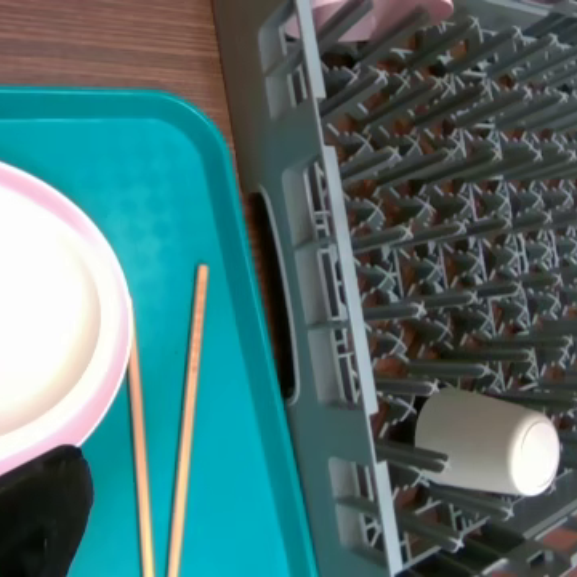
The teal plastic tray seen at (122, 146) right or left of gripper?
left
hey, in this photo is the small white cup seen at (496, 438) on the left or right side of the teal plastic tray seen at (122, 146)?
right
vertically in the picture, does the teal plastic tray seen at (122, 146) go down or up to reach the small white cup?
down
Is advancing the gripper 300 mm enough to take its fingertips past the small white cup? Reply YES or NO.
YES
